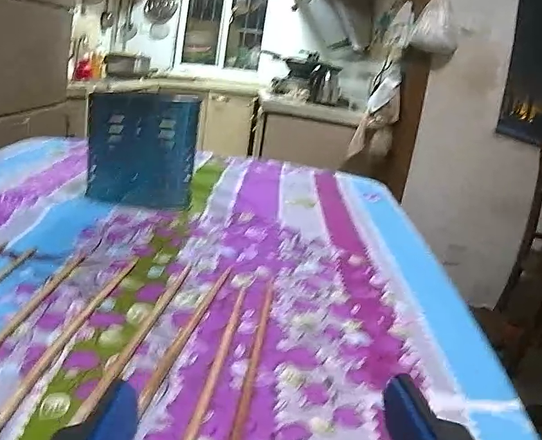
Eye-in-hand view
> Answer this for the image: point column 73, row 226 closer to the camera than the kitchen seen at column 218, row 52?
yes
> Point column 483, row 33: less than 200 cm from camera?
yes
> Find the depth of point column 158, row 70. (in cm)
348.7
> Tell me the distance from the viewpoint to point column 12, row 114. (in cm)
106.7
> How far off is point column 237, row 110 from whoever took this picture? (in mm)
3201
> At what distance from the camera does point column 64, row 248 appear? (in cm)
38.8
